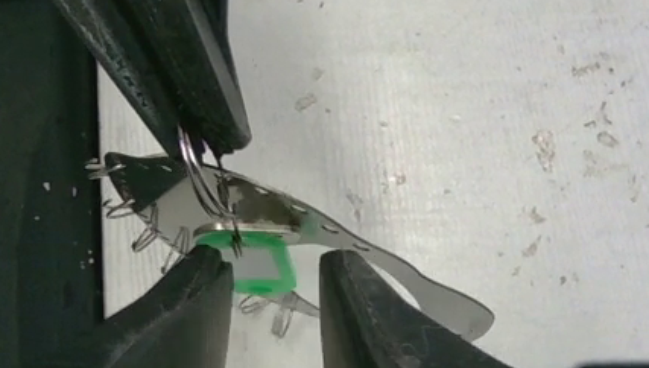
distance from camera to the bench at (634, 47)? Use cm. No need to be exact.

about 35 centimetres

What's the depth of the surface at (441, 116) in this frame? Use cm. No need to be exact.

about 34 centimetres

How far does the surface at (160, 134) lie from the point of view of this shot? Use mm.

about 123 millimetres

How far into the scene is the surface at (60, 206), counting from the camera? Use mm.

about 328 millimetres

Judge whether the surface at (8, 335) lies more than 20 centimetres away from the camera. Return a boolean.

true

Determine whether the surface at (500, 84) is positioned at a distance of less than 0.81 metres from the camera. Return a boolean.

true

